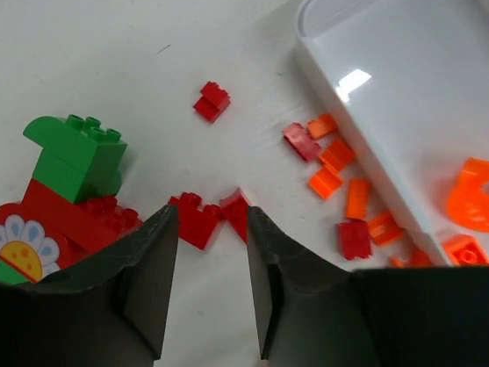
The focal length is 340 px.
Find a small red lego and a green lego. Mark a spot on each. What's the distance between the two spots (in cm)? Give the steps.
Small red lego: at (354, 238), depth ≈ 19.6 cm
Green lego: at (94, 150), depth ≈ 18.7 cm
Gap in the image plane ≈ 15.3 cm
Depth gap = 19.6 - 18.7 = 0.9 cm
Distance = √(gap in the image plane² + depth gap²) = √(15.3² + 0.9²) = 15.3 cm
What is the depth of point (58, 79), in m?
0.250
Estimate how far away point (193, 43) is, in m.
0.234
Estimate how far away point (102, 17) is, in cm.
24.7
